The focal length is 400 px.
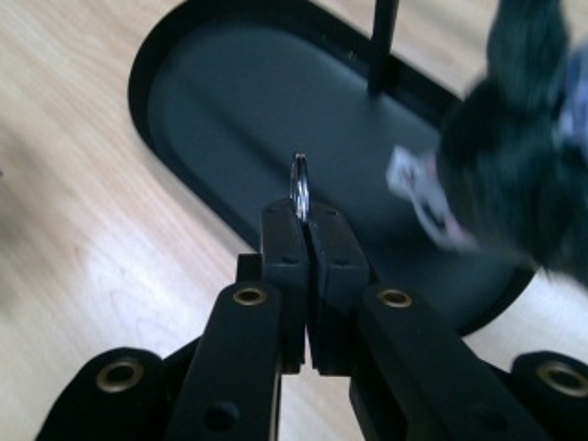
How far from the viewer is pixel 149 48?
0.291 metres

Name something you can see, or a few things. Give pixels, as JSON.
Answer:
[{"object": "metal key ring", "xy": [300, 184]}, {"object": "dark fuzzy charm", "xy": [535, 197]}]

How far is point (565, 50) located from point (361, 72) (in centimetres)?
18.5

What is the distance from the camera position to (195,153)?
0.958 ft

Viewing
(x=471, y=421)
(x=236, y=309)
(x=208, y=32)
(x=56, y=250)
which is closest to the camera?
(x=471, y=421)

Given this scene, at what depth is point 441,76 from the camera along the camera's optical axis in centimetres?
28.7

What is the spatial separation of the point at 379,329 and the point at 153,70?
300mm

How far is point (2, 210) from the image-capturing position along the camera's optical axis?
30.2cm

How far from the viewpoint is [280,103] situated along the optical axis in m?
0.292

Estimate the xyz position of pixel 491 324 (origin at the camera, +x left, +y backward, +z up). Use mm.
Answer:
(-117, -245, -62)

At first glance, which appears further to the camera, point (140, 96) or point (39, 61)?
point (39, 61)

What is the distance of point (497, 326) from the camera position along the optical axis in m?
0.245

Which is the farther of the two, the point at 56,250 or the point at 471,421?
the point at 56,250

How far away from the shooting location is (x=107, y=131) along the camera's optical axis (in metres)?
0.307

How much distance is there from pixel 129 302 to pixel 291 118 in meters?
0.174

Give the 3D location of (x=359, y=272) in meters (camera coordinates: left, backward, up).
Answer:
(-0.012, -0.078, -0.010)

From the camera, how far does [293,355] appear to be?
0.269 feet

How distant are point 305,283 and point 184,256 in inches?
8.32
